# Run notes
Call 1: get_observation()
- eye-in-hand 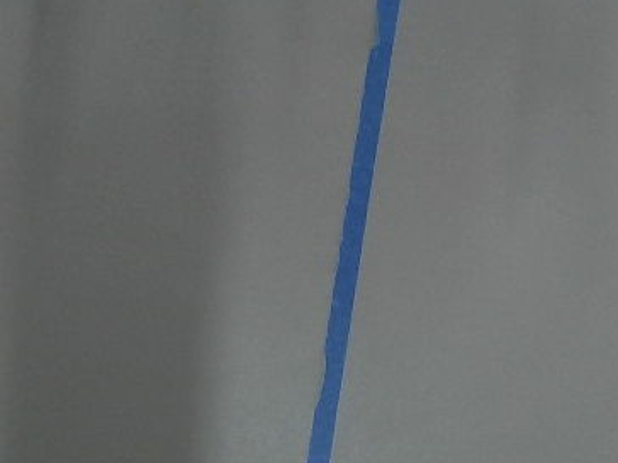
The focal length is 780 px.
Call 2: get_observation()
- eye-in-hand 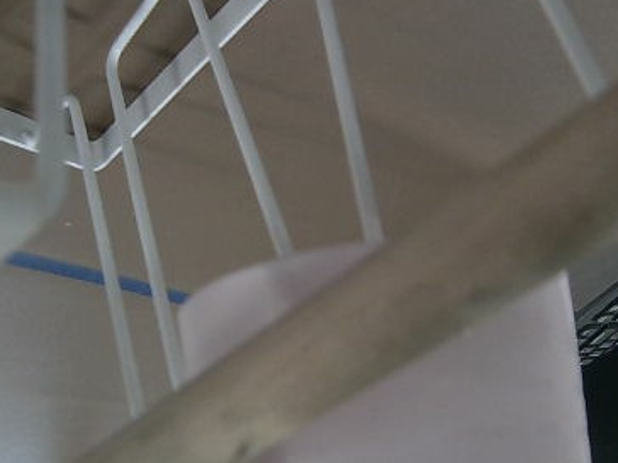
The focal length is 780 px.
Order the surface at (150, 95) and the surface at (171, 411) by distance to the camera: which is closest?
The surface at (171, 411)
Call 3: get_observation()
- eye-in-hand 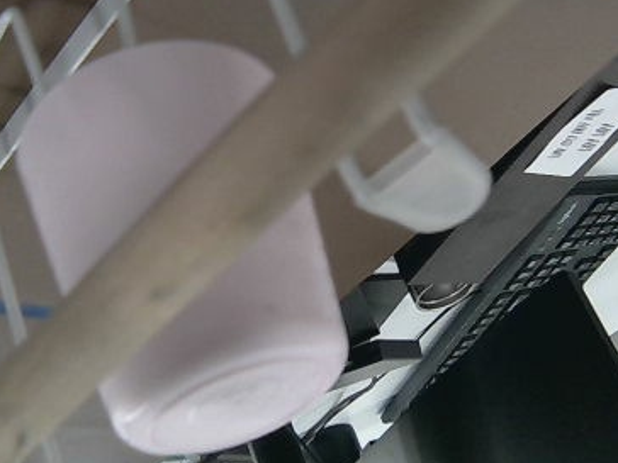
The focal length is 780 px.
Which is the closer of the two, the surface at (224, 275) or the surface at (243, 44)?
The surface at (224, 275)
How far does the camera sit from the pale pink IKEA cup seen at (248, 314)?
0.165 meters
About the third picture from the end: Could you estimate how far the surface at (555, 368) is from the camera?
0.344 meters
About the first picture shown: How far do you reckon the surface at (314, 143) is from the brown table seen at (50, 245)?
0.123 meters
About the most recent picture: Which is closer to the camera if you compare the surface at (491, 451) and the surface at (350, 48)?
The surface at (350, 48)
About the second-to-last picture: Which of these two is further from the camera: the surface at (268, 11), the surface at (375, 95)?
The surface at (375, 95)
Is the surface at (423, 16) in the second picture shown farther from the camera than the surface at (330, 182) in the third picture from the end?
No
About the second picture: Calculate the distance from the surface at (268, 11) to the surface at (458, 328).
0.199 meters
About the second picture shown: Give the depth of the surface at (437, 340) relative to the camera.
0.087 meters
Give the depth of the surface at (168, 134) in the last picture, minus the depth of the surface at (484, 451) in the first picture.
-0.169 meters
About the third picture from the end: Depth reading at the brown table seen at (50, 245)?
0.344 meters
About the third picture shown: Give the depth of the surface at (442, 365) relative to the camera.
0.891 meters
